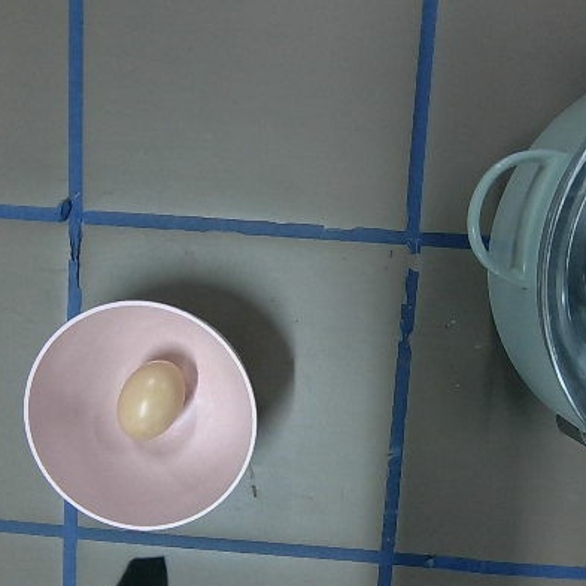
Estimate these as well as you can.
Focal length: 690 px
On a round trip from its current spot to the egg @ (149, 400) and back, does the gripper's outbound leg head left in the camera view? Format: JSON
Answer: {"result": "yes"}
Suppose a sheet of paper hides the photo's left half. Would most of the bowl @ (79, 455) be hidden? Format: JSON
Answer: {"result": "yes"}
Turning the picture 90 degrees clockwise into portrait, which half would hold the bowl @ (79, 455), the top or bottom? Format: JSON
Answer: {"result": "top"}
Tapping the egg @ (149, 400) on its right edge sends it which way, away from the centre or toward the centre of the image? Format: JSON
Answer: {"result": "away from the centre"}
